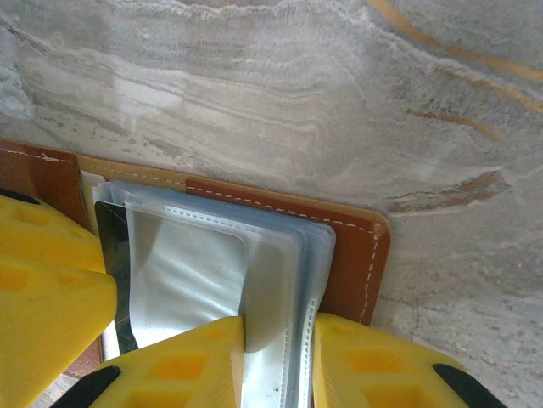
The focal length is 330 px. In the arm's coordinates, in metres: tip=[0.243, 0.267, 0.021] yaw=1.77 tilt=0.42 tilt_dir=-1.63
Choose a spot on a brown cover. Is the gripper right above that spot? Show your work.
Brown cover: pixel (361, 255)
Going straight down, the gripper lands at: (276, 330)
Error right in the picture: about 0.020 m
Error up in the picture: about 0.023 m
Picture right, in the arm's axes = (cos(yaw), sin(yaw)) = (cos(1.77), sin(1.77)) = (-0.198, 0.980)
Picture up, in the arm's axes = (-sin(yaw), cos(yaw)) = (-0.980, -0.198)
Move = error right * picture right + error up * picture up = 0.020 * (-0.198, 0.980) + 0.023 * (-0.980, -0.198) = (-0.026, 0.015) m
New position = tip + move = (0.243, 0.267) + (-0.026, 0.015) = (0.217, 0.282) m
Distance to move = sqrt((-0.026)^2 + 0.015^2) = 0.030 m
Lined up (within 0.02 m)? 0.030 >= 0.02, so no
